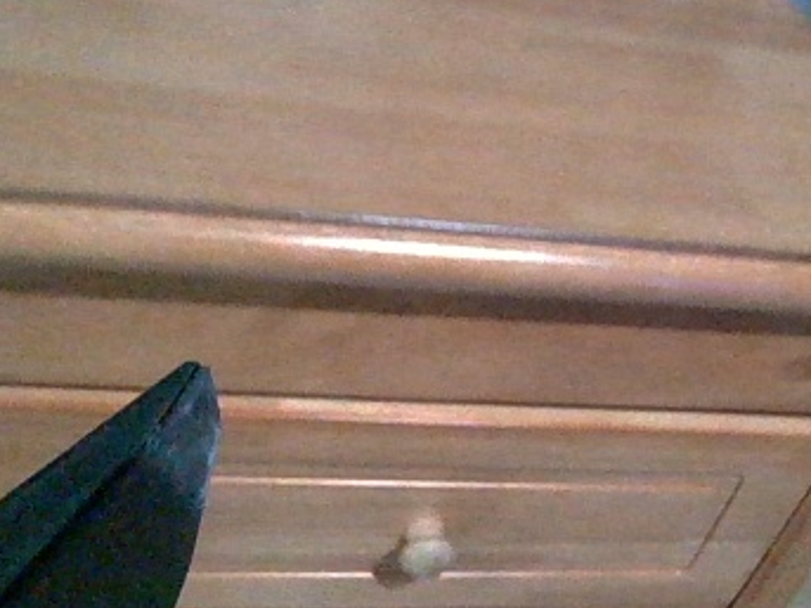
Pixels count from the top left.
how far is the round knob located at (424, 559) in front of gripper along the direction its pointing
Give it in m.
0.208

To get the round knob located at (424, 559) straight ahead of the gripper, up or down in its camera view?
down

How far is the round knob located at (424, 559) laterally from where the fingertips are, in m?
left: 0.045

